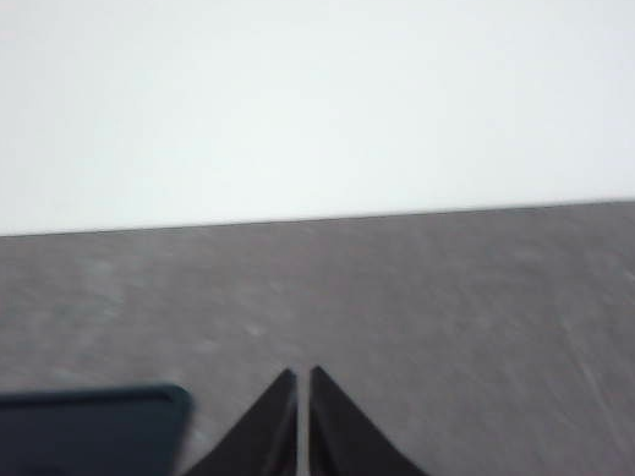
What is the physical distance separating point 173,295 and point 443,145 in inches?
15.17

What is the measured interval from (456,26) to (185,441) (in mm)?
539

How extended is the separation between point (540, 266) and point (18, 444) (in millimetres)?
509

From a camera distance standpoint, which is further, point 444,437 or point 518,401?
point 518,401

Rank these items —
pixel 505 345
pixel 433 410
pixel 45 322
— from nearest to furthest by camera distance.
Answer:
1. pixel 433 410
2. pixel 505 345
3. pixel 45 322

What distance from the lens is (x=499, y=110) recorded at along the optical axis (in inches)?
27.43

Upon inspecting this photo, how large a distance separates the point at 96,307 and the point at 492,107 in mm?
517

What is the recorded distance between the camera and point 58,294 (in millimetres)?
582

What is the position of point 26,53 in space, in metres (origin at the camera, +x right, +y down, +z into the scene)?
(-0.345, -0.219, 0.653)

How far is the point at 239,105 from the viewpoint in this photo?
0.684m

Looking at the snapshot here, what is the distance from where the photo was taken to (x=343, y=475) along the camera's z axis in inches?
3.08

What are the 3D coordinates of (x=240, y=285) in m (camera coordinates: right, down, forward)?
(-0.082, 0.051, 0.581)

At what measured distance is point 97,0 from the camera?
24.94 inches

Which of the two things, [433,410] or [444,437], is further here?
[433,410]

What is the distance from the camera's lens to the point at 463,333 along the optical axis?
486 mm

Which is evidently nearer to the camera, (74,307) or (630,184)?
(74,307)

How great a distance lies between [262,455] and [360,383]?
1.173ft

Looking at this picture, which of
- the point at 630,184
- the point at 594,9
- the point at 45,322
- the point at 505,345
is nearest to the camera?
the point at 505,345

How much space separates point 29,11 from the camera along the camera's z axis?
0.635m

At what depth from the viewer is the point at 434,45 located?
66.4 cm

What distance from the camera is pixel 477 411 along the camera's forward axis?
15.57 inches

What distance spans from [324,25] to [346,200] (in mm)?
217

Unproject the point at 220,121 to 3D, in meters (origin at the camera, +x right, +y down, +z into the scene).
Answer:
(-0.121, -0.146, 0.691)
